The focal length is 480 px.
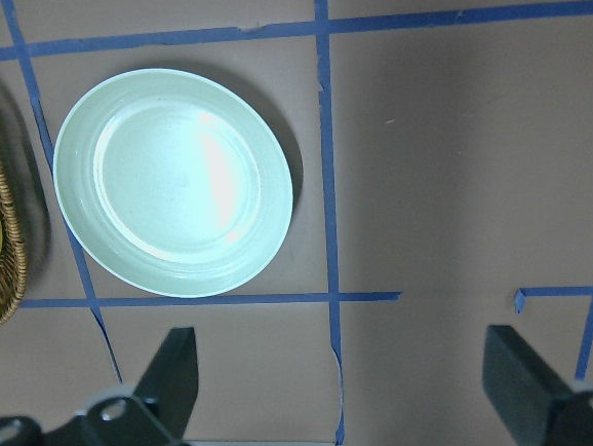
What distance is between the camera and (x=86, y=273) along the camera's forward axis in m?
0.463

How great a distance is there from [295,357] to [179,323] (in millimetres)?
121

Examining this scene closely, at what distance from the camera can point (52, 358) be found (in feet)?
1.678

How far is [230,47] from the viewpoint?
366mm

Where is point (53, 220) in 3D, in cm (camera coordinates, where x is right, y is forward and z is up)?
(-22.2, 44.2, 0.2)

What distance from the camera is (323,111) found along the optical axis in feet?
1.248

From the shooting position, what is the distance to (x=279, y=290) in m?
0.452

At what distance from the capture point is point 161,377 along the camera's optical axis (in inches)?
4.50

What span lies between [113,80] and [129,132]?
0.151 ft

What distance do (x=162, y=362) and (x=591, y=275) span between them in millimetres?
421

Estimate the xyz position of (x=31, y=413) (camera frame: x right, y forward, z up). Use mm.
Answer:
(-302, 549, -217)

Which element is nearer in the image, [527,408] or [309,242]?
[527,408]

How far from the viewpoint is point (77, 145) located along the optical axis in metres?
0.391

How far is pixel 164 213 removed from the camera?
421mm

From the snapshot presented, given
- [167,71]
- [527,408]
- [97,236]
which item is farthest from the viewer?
[97,236]

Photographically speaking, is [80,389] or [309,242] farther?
[80,389]

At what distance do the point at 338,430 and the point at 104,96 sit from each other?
40.4 cm

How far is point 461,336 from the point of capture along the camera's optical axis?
0.458 m

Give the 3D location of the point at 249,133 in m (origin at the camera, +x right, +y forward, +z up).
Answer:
(-0.037, 0.378, 0.071)

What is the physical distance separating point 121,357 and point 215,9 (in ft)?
1.160

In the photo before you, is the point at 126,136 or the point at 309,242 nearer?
the point at 126,136

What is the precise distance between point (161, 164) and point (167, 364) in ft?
1.005

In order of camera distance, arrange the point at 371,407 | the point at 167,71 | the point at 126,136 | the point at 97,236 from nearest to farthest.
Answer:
the point at 167,71 → the point at 126,136 → the point at 97,236 → the point at 371,407
